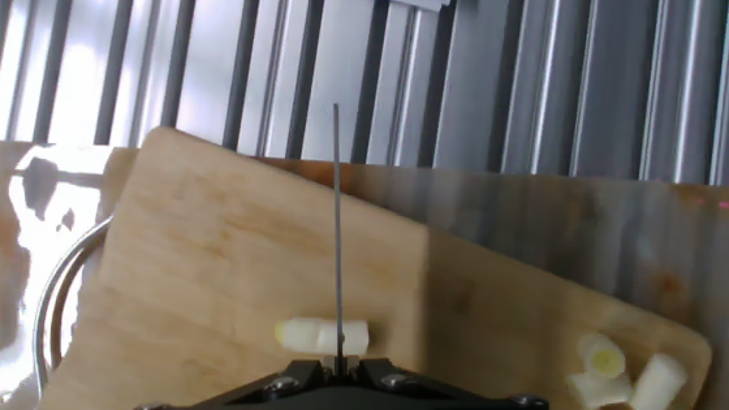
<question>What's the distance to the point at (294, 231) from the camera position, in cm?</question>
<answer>about 33.4 cm</answer>
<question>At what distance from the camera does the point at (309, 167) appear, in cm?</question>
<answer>about 35.3 cm</answer>
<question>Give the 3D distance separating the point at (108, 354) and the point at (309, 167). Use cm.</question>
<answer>about 15.8 cm</answer>
